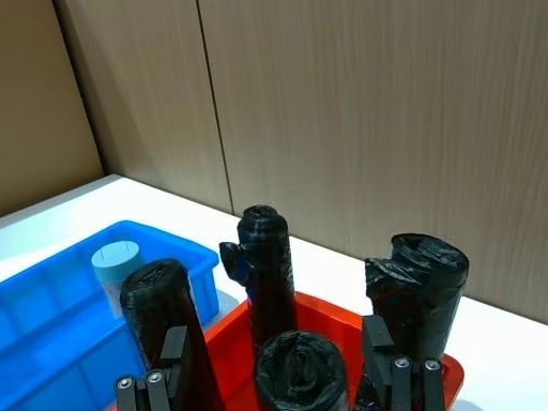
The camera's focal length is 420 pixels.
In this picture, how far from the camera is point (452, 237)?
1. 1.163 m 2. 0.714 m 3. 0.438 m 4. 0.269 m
3.
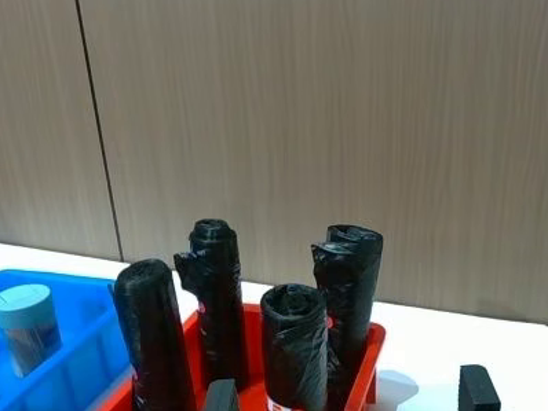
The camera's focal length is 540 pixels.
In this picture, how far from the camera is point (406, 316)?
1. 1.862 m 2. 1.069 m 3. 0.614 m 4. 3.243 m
3.
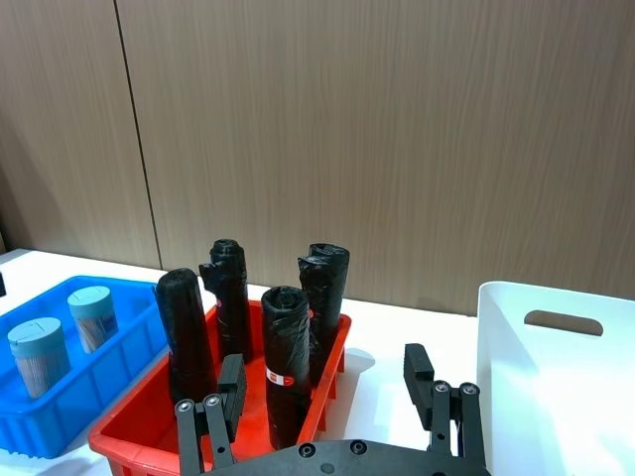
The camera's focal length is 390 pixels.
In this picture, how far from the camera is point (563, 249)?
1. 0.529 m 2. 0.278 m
1.
